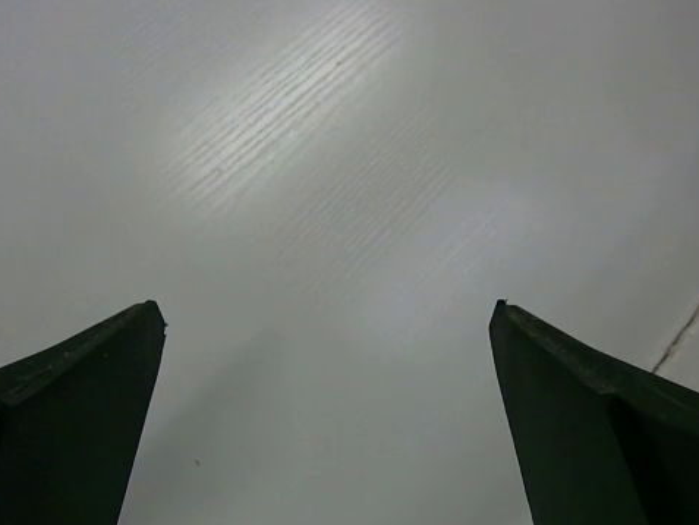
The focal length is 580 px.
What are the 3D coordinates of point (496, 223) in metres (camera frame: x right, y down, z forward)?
(0.097, -0.026, 0.378)

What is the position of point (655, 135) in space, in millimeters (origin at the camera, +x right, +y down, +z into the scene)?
(229, -95, 423)

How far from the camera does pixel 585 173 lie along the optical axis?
0.40 metres

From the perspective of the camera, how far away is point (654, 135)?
0.42m

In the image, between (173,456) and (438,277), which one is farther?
(438,277)

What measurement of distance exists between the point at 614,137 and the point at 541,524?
361 millimetres

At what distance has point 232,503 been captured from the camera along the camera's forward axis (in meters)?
0.33

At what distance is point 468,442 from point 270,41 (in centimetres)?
27.6

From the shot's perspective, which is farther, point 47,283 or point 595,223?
point 595,223

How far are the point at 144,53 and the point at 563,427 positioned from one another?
0.940 ft

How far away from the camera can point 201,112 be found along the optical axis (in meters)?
0.31

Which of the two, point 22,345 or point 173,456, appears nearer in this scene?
point 22,345

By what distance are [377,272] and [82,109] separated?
18.6 cm

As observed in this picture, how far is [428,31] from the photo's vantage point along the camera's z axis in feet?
1.18

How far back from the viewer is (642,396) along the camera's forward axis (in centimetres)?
8.5

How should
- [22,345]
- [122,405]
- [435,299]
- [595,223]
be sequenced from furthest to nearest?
1. [595,223]
2. [435,299]
3. [22,345]
4. [122,405]

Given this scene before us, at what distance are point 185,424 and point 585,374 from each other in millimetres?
264

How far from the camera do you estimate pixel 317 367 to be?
1.113 feet

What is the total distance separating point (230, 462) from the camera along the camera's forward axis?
32.4 centimetres

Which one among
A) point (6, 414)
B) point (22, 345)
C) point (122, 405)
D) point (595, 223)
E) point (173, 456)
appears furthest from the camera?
point (595, 223)

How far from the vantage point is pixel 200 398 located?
0.32m

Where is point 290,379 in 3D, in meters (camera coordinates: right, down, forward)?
(-0.034, 0.067, 0.334)

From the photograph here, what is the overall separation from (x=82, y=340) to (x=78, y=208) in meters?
0.20
